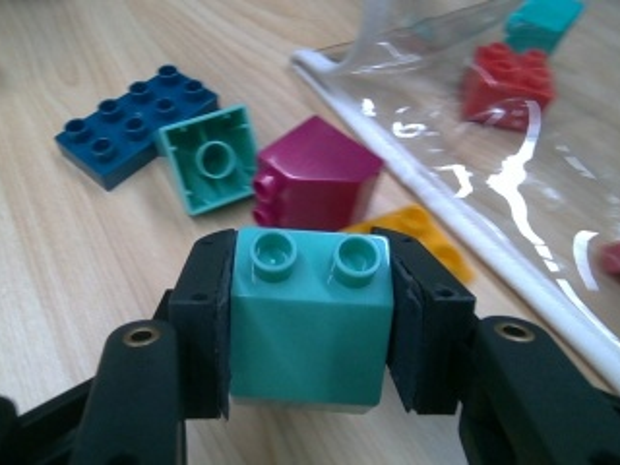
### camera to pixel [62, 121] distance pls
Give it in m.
0.177 metres

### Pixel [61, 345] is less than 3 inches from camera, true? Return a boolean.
false

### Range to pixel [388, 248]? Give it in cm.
9.1 centimetres

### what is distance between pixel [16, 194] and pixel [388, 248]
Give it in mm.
145 millimetres

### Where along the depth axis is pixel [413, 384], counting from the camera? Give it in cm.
7.6 centimetres

